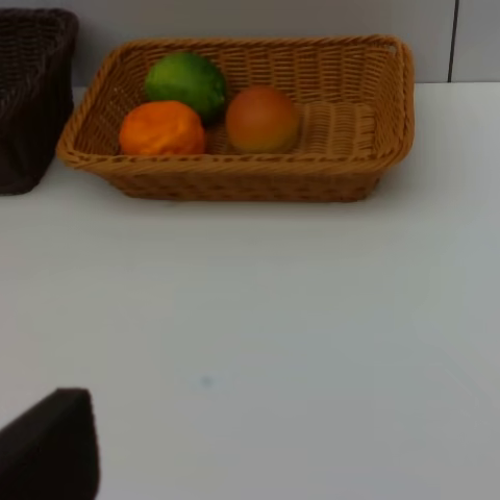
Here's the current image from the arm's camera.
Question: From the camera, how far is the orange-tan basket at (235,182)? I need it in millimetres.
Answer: 529 mm

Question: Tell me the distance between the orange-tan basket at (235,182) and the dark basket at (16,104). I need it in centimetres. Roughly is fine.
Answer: 19 cm

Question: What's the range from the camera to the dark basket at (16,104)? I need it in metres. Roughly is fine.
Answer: 0.52 m

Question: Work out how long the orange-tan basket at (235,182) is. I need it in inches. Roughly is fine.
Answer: 12 in

